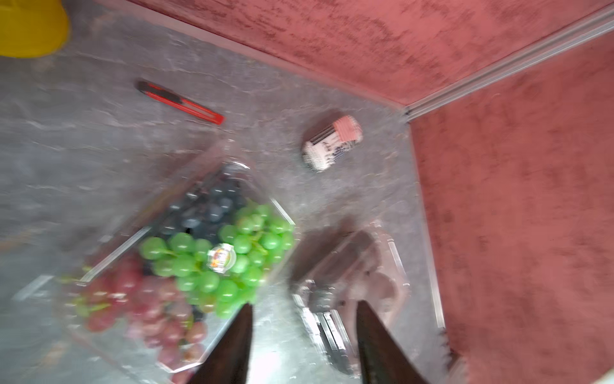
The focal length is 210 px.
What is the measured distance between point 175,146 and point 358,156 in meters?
0.365

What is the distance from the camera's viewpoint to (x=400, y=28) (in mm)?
381

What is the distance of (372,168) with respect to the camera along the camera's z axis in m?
0.521

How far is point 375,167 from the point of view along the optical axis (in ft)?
1.742

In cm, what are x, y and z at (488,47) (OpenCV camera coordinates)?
(40.2, -29.3, 47.1)

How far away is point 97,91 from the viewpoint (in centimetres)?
23.7

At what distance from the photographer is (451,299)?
0.664 metres

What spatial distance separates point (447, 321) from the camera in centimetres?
67.4

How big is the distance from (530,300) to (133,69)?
892 mm

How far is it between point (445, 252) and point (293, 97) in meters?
0.632

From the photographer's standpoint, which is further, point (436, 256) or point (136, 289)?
point (436, 256)

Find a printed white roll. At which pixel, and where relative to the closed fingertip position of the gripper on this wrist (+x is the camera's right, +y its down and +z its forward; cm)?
[332,143], offset (5.0, -13.2, 30.1)

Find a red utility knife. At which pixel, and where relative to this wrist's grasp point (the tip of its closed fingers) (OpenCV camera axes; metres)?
(179,102), offset (-0.161, -0.156, 0.183)

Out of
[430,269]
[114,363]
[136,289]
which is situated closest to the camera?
[136,289]

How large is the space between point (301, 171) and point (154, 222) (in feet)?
0.792

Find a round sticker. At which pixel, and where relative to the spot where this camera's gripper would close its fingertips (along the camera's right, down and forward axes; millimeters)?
(222,257), offset (-78, 9, 108)

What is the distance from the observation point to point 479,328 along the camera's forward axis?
607mm

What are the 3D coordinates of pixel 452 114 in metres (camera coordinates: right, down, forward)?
(0.443, -0.212, 0.643)

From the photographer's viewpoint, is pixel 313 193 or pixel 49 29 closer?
pixel 49 29

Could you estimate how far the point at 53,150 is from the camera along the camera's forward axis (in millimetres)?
211
